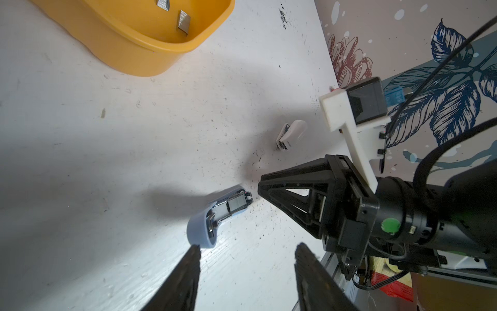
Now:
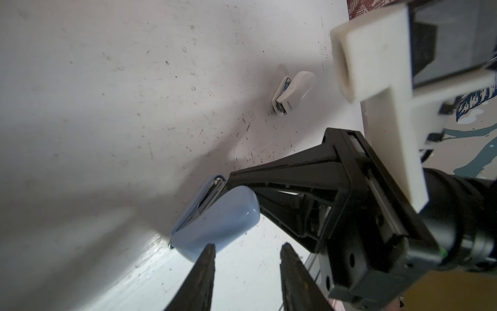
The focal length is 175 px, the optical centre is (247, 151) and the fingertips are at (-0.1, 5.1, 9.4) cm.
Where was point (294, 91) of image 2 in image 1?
[291, 133]
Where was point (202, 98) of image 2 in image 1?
[230, 140]
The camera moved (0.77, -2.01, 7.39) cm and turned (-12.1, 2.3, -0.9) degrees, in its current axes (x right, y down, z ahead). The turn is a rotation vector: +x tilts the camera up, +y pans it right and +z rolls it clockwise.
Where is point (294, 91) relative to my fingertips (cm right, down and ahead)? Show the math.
Same point in image 1: (291, 133)
Lens distortion: small
Corrected for the turn = (291, 133) rotated by (12.1, -2.3, 0.9) degrees = (286, 95)
Shift in x = 286 − 294 = -8 px, too small to triangulate
Depth by eye ≈ 20.2 cm
Right of the camera ≈ 5.4 cm
Down from the camera ≈ -6.5 cm
Offset = (right, down, depth) − fingertips = (5.4, -6.5, 20.2) − (-0.1, 5.1, 9.4) = (5.5, -11.6, 10.8) cm
If I closed now, would that point be between the fingertips? no
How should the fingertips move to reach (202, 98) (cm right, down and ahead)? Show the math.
Same point in image 1: (230, 140)
Lens distortion: small
Corrected for the turn = (230, 140) rotated by (12.1, -2.3, 0.9) degrees = (223, 101)
Shift in x = 223 − 202 = 21 px
Pixels from centre = 223 − 247 = -24 px
Depth = (focal length × move right − pixels from centre × move ahead) / shift = (175 × 0.77 − (-24) × 7.39) / 21 = (134.75 − (-177.36)) / 21 = 312.11 / 21 = 14.9 cm
Right of the camera ≈ -3.9 cm
Down from the camera ≈ -4.2 cm
Offset = (right, down, depth) − fingertips = (-3.9, -4.2, 14.9) − (-0.1, 5.1, 9.4) = (-3.8, -9.3, 5.5) cm
If I closed now, would that point be between the fingertips? no
